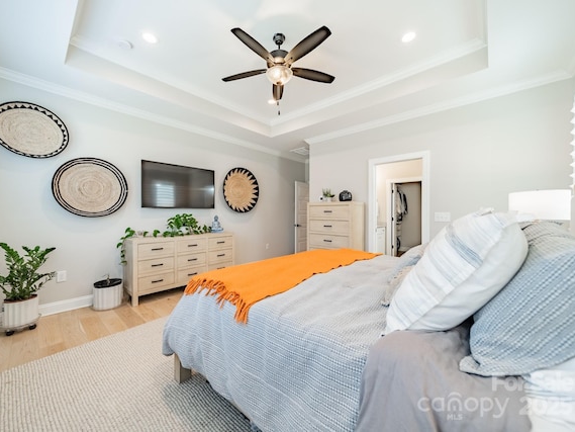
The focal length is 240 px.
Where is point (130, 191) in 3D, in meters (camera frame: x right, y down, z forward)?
(-2.14, -0.33, 3.14)

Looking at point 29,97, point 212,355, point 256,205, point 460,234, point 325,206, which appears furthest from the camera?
point 256,205

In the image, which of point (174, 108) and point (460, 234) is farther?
point (174, 108)

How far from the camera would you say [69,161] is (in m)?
2.61

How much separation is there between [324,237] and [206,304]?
2776 millimetres

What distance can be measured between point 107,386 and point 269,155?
441cm

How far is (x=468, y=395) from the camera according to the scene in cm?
64

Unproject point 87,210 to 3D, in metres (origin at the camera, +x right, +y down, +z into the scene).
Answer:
(-2.40, -0.06, 2.72)

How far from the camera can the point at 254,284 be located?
4.55 feet

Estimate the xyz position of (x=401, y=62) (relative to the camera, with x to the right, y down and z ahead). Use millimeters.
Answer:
(1200, -1635, 2647)

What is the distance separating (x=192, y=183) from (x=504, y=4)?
371 centimetres

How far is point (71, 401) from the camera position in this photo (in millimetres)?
1355

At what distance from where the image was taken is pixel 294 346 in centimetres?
96

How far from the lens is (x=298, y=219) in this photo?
5762mm

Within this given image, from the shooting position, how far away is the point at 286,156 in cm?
544

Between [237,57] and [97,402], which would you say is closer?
[97,402]

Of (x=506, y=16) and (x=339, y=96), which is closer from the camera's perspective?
(x=506, y=16)

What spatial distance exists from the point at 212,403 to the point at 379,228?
4172 mm

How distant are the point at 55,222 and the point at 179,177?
1.55 metres

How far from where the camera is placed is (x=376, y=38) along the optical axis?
2277 millimetres

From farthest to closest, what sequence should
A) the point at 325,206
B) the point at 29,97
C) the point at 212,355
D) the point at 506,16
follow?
the point at 325,206, the point at 29,97, the point at 506,16, the point at 212,355

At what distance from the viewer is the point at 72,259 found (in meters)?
2.67

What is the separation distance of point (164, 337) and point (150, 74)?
2.78 m
